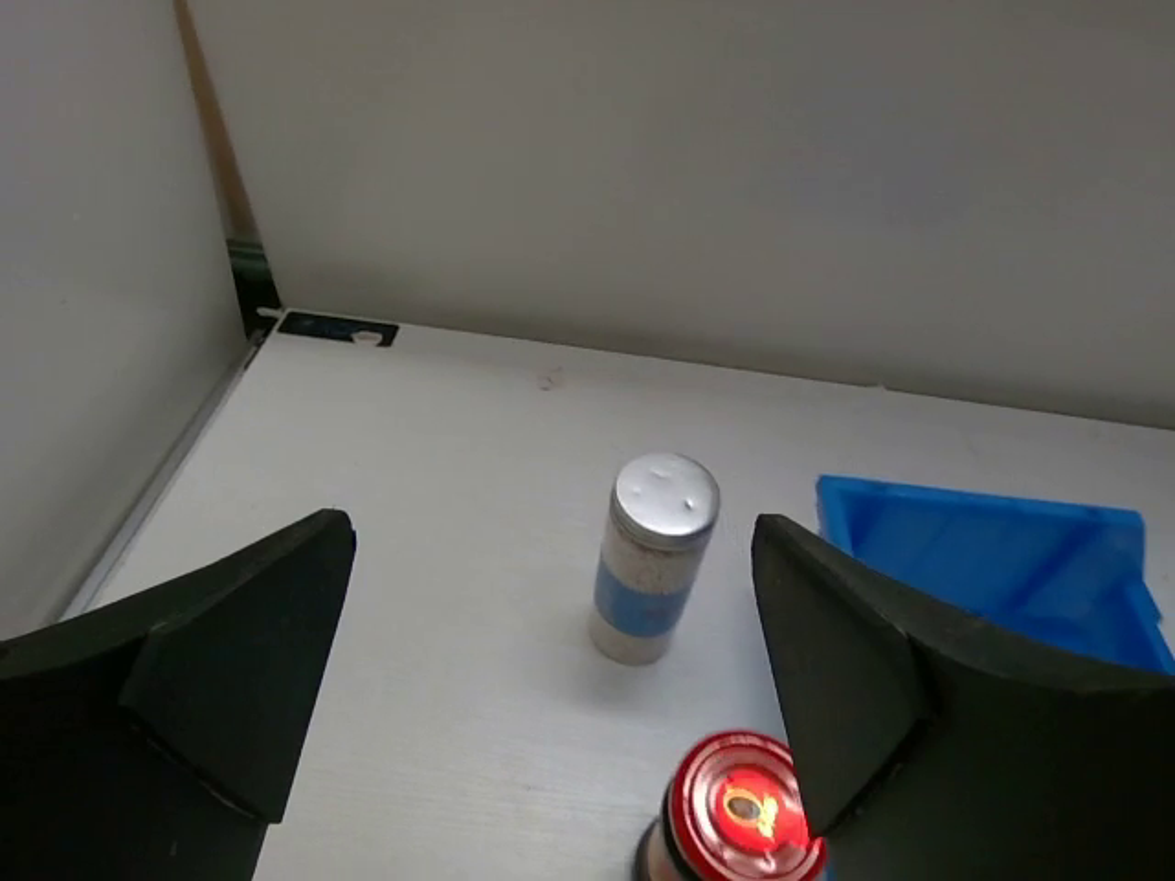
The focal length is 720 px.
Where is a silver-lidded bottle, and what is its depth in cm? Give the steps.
Pixel: (663, 512)
Opposite edges: (602, 542), (696, 573)
Apparent size = sqrt((696 - 602)^2 + (573 - 542)^2) = 99 px
Physical size ≈ 5.5 cm
Depth = focal length * physical size / apparent size = 720 * 5.5 / 99 = 40.0 cm
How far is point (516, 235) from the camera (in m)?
0.644
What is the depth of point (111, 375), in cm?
54.3
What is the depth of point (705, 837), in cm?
28.2
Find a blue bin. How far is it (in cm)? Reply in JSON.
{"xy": [1051, 569], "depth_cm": 48.2}
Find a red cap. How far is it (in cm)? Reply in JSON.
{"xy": [737, 812], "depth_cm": 29.0}
